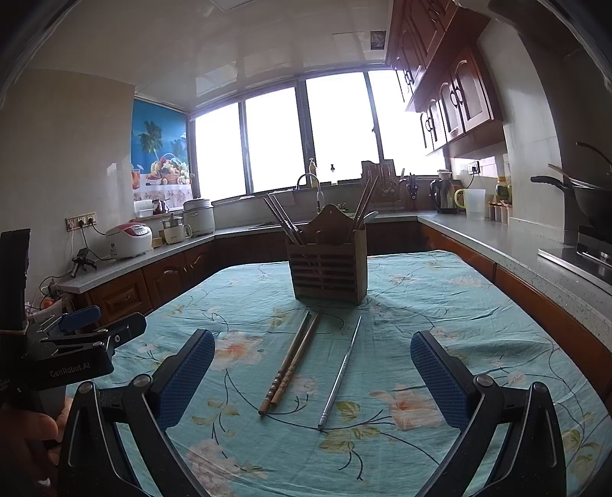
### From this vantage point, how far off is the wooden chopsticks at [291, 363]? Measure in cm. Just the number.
26.4

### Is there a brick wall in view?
no

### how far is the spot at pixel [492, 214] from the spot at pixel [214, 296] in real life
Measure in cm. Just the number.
118.5

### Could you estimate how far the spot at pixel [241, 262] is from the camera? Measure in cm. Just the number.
162.4

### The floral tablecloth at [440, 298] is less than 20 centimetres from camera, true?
no

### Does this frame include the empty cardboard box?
no

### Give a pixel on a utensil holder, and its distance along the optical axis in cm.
[329, 273], 41.9 centimetres

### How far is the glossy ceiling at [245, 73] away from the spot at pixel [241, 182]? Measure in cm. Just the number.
110.9

